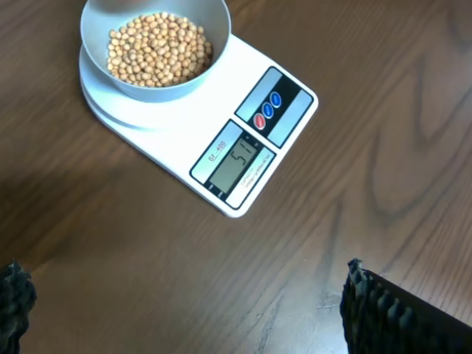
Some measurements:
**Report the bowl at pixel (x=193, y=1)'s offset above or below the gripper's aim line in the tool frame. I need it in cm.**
Move the gripper 7.7 cm up.

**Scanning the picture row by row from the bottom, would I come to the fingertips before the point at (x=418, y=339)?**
No.

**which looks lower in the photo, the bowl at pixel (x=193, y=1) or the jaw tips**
In the photo, the jaw tips appear lower than the bowl at pixel (x=193, y=1).

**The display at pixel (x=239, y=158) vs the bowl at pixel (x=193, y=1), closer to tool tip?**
The display — that one's closer.

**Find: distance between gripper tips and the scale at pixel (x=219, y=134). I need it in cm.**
Something like 22.6 cm.

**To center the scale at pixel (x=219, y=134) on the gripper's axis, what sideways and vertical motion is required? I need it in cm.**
It's 2.7 cm right and 3.5 cm down.

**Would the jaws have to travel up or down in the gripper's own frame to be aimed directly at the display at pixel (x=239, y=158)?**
Move down.

